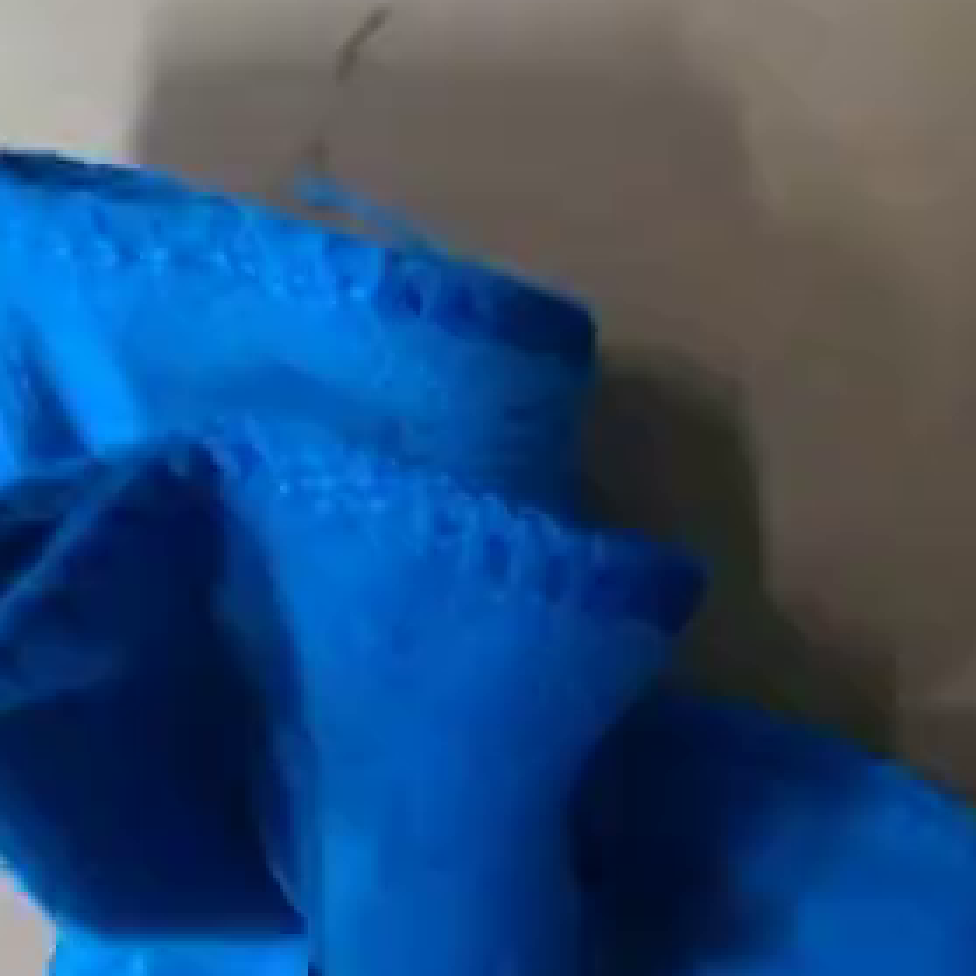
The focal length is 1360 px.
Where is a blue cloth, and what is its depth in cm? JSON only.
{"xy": [274, 659], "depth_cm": 10.5}
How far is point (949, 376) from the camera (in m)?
0.14
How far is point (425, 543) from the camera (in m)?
0.10
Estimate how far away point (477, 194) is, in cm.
12.8
